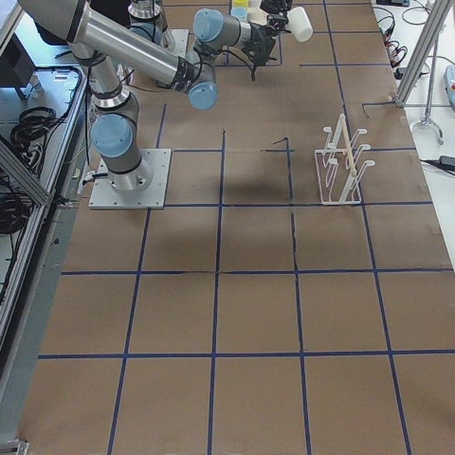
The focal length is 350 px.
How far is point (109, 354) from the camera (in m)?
0.95
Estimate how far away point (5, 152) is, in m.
1.65
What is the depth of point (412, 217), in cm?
114.8
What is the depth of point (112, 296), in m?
1.03
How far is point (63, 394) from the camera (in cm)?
89.8
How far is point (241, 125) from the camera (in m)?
1.36
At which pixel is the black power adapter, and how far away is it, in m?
(451, 163), 1.326 m
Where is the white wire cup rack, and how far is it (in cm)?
(339, 172), 122.7 cm
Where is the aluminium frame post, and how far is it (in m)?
(434, 18), 1.101 m
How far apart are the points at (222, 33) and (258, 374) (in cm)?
90.2
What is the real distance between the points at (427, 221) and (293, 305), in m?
0.53
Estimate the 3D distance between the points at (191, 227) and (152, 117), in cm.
54.0
